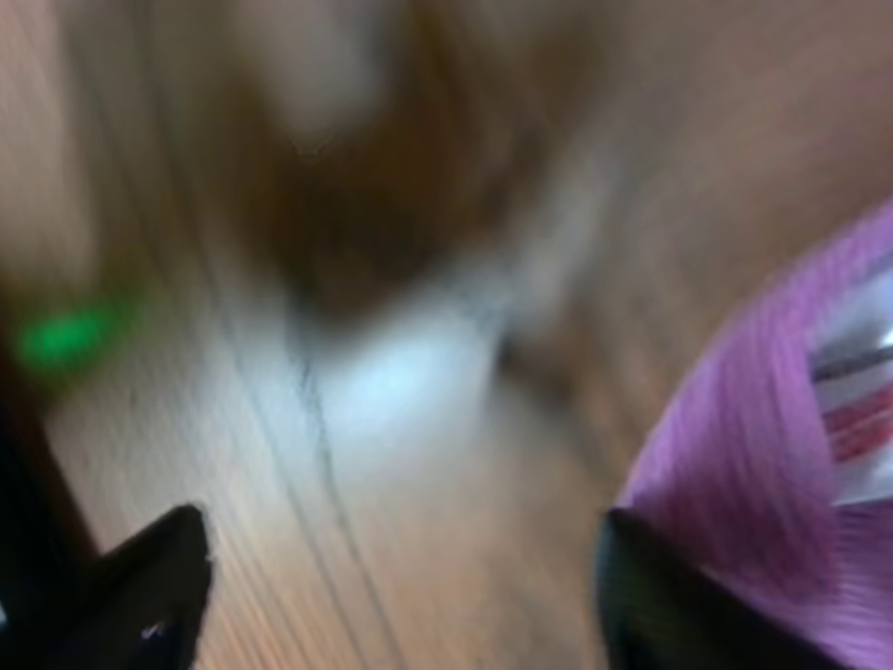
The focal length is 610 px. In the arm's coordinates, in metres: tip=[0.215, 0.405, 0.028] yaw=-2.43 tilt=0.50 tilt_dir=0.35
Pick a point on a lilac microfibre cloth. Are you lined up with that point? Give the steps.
Lilac microfibre cloth: pixel (871, 576)
Where the gripper would land: (475, 460)
Offset right in the image: about 0.066 m
Offset up in the image: about -0.001 m
Image right, in the arm's axes = (cos(yaw), sin(yaw)) = (cos(-2.43), sin(-2.43)) = (-0.757, -0.653)
Image up, in the arm's axes = (-sin(yaw), cos(yaw)) = (0.653, -0.757)
Move = offset right * image right + offset up * image up = 0.066 * (-0.757, -0.653) + (-0.001) * (0.653, -0.757) = (-0.051, -0.042) m
New position = tip + move = (0.215, 0.405) + (-0.051, -0.042) = (0.164, 0.363) m
Length of the move = sqrt((-0.051)^2 + (-0.042)^2) = 0.066 m
Lined up (within 0.02 m)? 0.066 >= 0.02, so no
